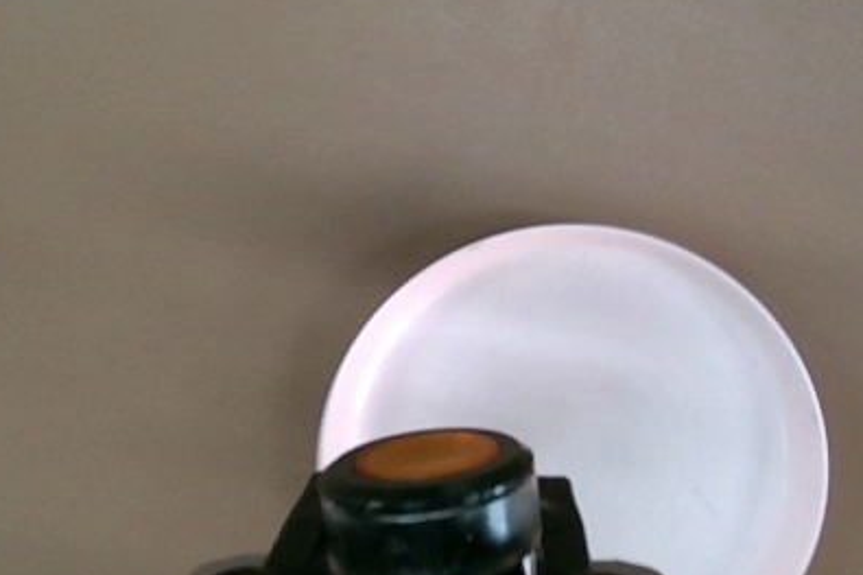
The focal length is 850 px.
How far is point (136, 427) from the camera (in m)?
0.33
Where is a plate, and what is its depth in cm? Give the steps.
Pixel: (606, 346)
Endpoints: (380, 307), (827, 489)
Size in pixels = sqrt((827 - 380)^2 + (489 - 307)^2) = 483 px
True size ≈ 17.2 cm
Depth = focal length * true size / size in pixels = 850 * 17.2 / 483 = 30.3 cm
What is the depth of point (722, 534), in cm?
31.6
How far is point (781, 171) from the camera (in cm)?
30.7
